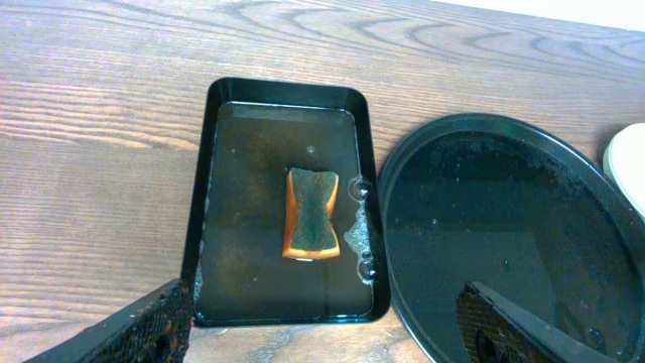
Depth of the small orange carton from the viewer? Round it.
no small orange carton in view
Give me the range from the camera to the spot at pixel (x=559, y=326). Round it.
14 inches
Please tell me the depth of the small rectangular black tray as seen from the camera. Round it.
13 inches
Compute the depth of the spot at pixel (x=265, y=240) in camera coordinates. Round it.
13 inches
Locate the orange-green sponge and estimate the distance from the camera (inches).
(x=312, y=213), 13 inches
